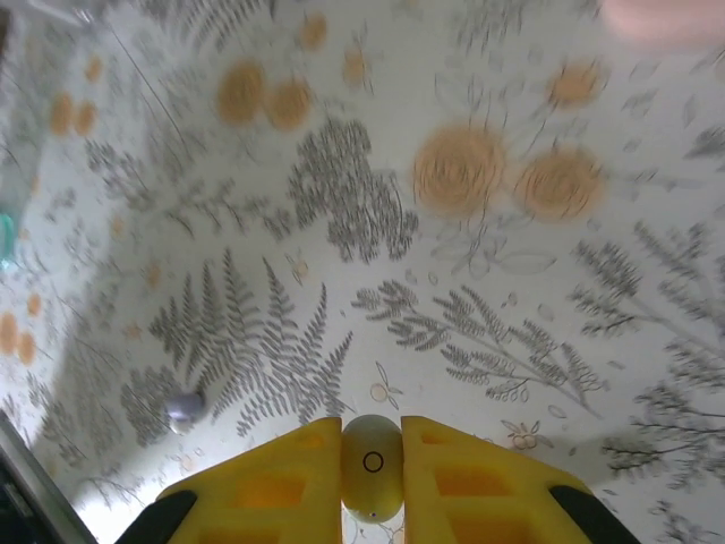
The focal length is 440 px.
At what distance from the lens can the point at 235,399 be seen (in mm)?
248

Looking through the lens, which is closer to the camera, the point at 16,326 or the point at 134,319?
the point at 134,319

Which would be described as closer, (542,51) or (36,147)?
(542,51)

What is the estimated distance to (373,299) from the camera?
0.677ft

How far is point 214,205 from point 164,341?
0.09 metres

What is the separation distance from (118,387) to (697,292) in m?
0.33

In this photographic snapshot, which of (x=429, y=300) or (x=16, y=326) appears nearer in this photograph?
(x=429, y=300)

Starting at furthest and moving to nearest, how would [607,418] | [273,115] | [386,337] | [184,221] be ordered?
[184,221] → [273,115] → [386,337] → [607,418]

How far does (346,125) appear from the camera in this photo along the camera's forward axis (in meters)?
0.22

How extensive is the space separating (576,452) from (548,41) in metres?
0.16

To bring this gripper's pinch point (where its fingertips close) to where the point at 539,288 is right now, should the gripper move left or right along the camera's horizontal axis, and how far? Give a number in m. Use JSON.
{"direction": "right", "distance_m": 0.066}

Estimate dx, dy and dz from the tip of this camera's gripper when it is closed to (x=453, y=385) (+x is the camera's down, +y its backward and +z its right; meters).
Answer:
(0.012, -0.091, 0.035)

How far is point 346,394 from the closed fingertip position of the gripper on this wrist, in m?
0.12

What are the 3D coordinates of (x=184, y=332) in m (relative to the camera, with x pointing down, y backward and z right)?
(0.038, -0.274, -0.113)

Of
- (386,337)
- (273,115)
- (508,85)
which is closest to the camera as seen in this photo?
(508,85)

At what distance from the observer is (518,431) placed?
17.0 cm

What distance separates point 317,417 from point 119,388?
17.2 cm

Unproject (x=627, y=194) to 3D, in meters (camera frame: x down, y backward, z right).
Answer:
(-0.027, -0.156, 0.093)

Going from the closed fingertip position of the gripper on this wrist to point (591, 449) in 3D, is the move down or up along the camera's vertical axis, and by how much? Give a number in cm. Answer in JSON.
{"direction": "down", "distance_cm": 2.8}

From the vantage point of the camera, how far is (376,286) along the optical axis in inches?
8.10

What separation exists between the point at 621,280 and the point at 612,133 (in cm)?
5.4

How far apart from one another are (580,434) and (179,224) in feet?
0.82

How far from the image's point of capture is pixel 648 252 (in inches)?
5.97

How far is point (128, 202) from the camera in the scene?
313mm

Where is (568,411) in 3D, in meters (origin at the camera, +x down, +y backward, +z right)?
(0.052, -0.162, 0.074)

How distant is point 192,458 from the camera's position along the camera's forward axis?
0.865ft

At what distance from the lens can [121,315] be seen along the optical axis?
309mm
